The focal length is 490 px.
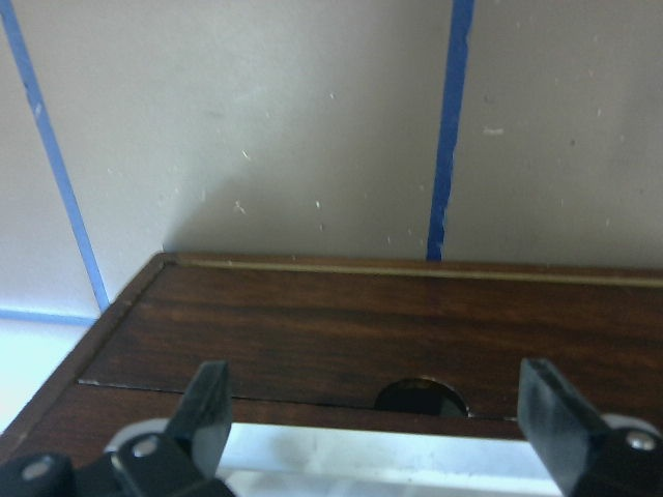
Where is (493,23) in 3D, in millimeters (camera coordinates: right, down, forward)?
(72, -106, 228)

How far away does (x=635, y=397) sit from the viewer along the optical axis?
21.4cm

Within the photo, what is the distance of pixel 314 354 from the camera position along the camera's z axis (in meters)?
0.24

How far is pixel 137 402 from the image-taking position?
218 millimetres

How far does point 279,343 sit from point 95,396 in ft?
0.29

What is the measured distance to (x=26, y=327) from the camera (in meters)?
0.39

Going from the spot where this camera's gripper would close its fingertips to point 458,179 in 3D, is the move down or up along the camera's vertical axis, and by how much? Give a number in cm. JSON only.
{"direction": "up", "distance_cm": 7.6}

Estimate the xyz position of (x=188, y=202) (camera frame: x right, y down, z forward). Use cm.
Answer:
(-9.6, -2.8, 30.5)

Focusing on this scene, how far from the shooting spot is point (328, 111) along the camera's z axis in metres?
0.26

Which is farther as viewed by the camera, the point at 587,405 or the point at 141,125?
the point at 141,125

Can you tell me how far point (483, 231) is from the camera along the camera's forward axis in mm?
286

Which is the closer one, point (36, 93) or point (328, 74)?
point (328, 74)

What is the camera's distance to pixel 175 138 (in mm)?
283

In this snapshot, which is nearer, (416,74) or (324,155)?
(416,74)

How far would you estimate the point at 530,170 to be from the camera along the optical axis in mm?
262

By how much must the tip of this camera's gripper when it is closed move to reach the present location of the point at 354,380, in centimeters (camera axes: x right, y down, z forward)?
(-0.5, 2.3, 6.6)

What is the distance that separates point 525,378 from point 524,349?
108 mm

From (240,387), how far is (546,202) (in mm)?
191

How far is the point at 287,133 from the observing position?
0.27 meters

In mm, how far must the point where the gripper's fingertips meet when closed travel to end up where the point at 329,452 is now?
52

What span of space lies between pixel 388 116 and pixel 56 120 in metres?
0.20

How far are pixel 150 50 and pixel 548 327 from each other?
255mm

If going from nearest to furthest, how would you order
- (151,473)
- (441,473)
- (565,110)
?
(151,473) < (441,473) < (565,110)

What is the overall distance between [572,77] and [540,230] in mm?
86

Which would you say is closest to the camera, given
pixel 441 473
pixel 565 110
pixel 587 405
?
pixel 587 405

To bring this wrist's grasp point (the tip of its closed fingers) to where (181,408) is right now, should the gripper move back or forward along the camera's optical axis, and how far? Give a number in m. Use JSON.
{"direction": "back", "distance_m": 0.044}

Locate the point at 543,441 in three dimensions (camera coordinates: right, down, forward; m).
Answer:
(0.053, 0.051, 0.126)
